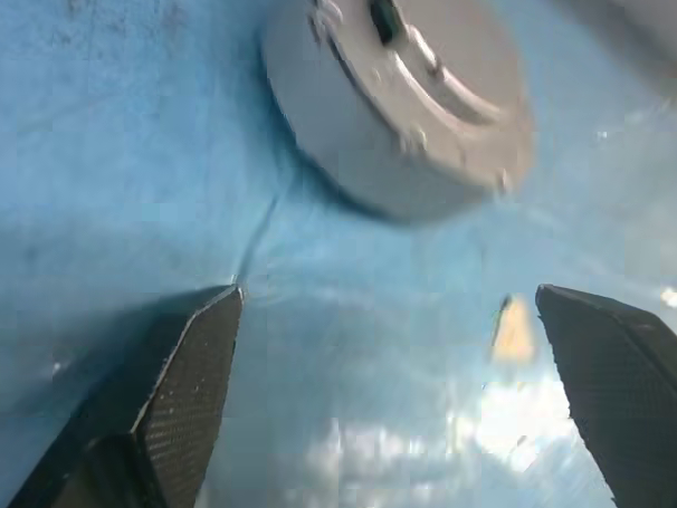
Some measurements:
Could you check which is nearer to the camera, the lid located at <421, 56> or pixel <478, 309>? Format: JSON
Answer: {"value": "lid located at <421, 56>"}
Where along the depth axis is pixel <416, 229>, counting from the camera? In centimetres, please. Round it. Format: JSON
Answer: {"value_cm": 15}
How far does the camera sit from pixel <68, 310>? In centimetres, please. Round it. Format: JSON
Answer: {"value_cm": 9}
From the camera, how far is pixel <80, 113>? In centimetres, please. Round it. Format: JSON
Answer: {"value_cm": 10}
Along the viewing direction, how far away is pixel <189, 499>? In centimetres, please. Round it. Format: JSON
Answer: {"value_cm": 7}
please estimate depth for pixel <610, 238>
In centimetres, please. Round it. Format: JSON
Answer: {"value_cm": 25}
